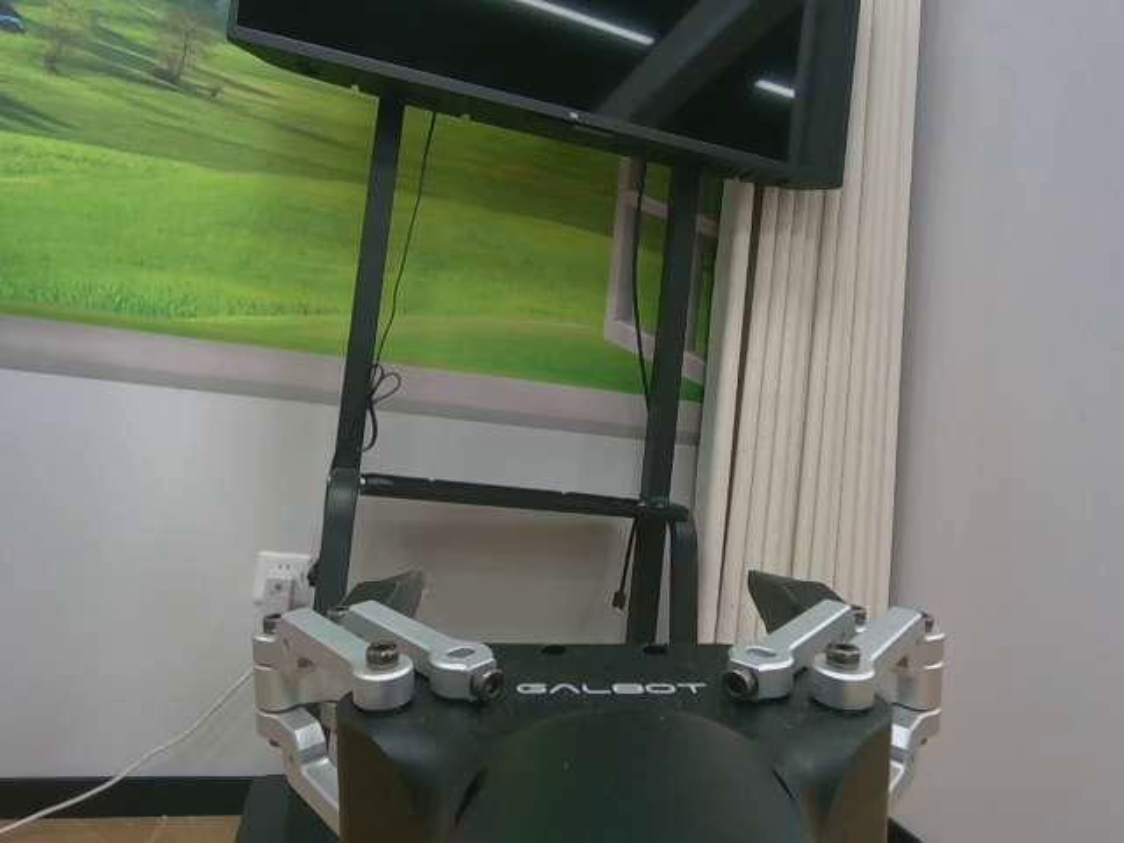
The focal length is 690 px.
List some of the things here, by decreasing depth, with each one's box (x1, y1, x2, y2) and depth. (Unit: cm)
1. beige curtain: [695, 0, 920, 641]; 122.3 cm
2. black power cable: [364, 112, 437, 451]; 119.7 cm
3. black tv stand: [316, 91, 701, 643]; 118.3 cm
4. white power outlet: [253, 551, 311, 615]; 112.7 cm
5. green landscape mural: [0, 0, 639, 392]; 111.3 cm
6. black television: [228, 0, 859, 188]; 110.4 cm

